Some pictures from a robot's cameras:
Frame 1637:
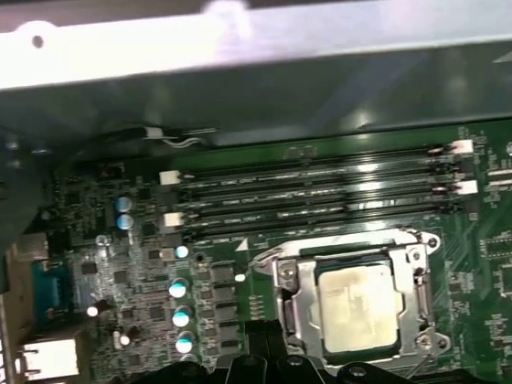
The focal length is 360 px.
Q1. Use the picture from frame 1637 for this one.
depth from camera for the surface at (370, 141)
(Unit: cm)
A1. 19.7 cm

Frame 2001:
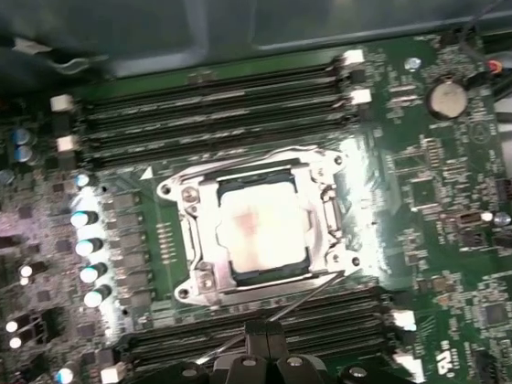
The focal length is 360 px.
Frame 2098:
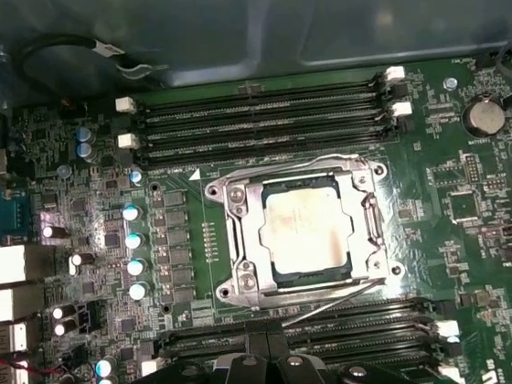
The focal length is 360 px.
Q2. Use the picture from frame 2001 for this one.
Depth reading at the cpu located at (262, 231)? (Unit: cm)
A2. 18.8 cm

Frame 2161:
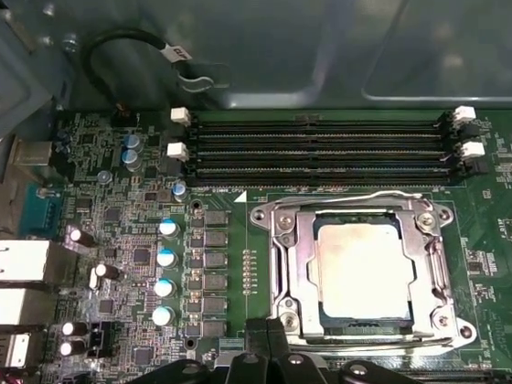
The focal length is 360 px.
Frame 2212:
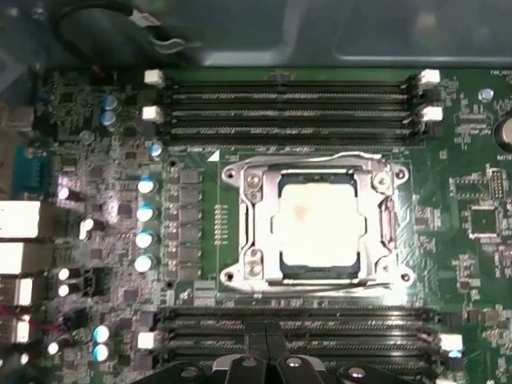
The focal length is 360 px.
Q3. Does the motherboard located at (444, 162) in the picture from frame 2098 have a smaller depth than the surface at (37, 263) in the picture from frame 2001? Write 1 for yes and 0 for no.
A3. 0

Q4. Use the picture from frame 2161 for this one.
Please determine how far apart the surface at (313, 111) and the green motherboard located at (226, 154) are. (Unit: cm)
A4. 5.6 cm

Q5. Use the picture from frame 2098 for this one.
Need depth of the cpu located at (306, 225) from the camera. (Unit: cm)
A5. 19.4 cm

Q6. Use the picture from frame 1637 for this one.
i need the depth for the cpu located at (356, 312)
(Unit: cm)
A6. 18.9 cm

